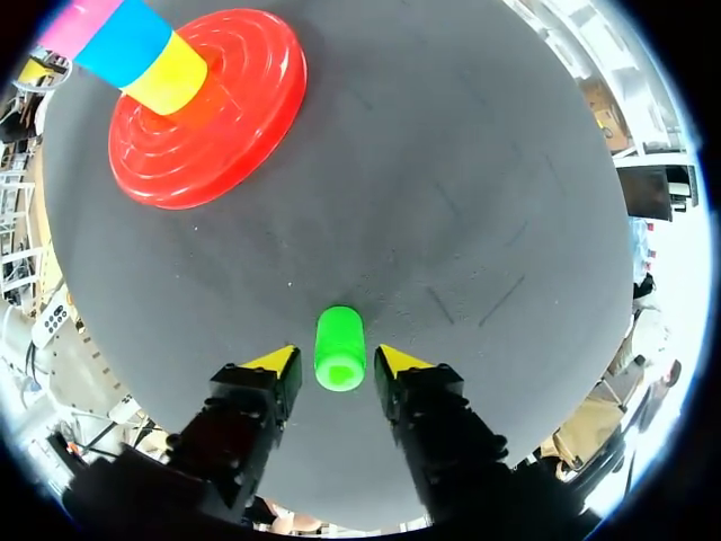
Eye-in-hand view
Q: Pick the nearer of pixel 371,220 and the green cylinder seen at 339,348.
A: the green cylinder seen at 339,348
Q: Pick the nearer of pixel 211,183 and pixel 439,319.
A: pixel 211,183
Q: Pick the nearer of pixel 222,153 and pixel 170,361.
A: pixel 222,153
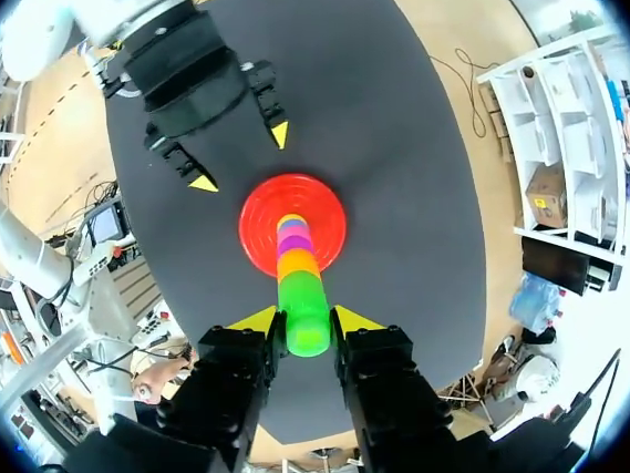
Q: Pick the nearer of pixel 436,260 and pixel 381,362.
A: pixel 381,362
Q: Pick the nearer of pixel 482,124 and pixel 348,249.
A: pixel 348,249
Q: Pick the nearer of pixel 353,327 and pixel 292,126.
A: pixel 353,327
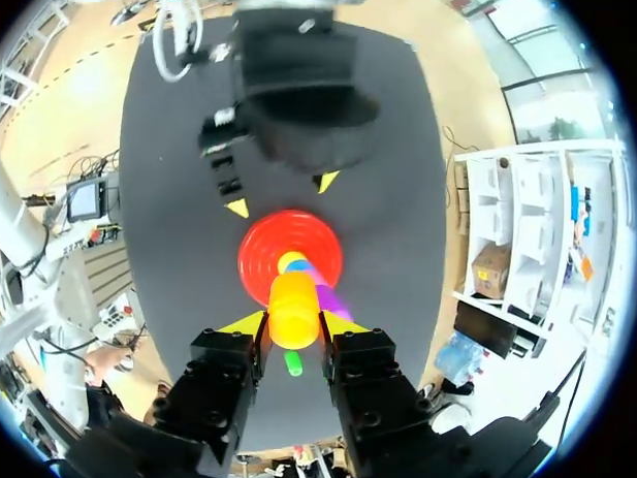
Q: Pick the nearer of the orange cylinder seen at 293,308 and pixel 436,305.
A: the orange cylinder seen at 293,308
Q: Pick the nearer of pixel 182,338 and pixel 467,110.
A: pixel 182,338
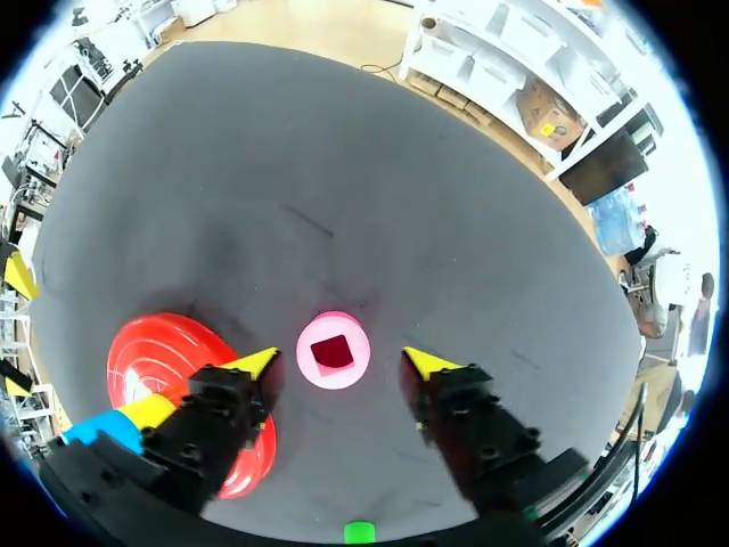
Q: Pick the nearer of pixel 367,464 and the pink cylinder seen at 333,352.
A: the pink cylinder seen at 333,352
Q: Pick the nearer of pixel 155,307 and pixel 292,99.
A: pixel 155,307
